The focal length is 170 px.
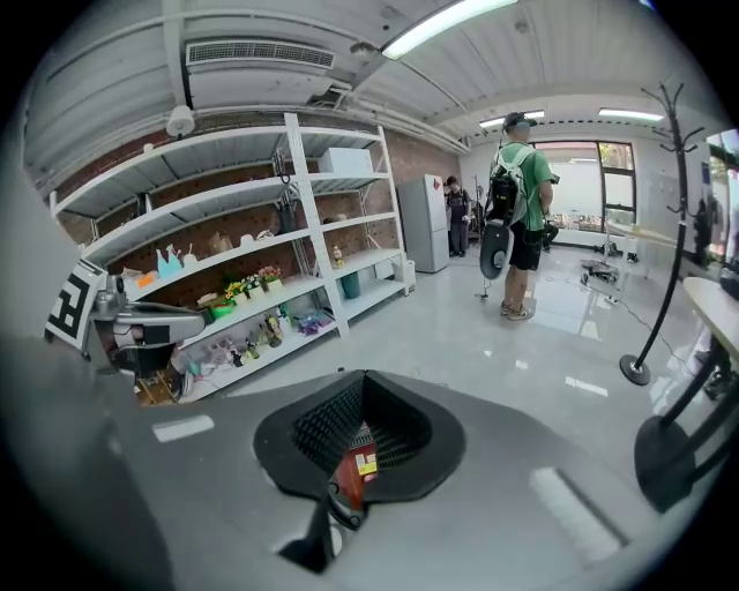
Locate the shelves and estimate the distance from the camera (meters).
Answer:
(304, 185), 1.145 meters

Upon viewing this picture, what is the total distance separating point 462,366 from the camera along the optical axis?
3.337 ft

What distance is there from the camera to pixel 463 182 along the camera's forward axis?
3984 millimetres

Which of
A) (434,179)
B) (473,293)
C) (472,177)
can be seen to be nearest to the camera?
(473,293)

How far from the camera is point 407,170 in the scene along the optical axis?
105.94 inches

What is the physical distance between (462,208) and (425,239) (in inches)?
48.56

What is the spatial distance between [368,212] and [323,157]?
109.1 cm

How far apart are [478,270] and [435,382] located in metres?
2.157

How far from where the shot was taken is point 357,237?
2294 mm

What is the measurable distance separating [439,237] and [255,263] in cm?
248.5

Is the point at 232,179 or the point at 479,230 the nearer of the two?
the point at 232,179

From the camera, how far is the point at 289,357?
1.456m

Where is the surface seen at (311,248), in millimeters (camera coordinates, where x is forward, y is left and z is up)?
(1918, 654, 502)

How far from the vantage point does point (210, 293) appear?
1.265m

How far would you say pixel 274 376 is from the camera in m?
1.246

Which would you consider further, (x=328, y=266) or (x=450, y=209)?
(x=450, y=209)

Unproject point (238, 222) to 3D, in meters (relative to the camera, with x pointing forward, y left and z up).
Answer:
(1.405, 1.261, 0.684)

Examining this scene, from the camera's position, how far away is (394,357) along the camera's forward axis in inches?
49.13
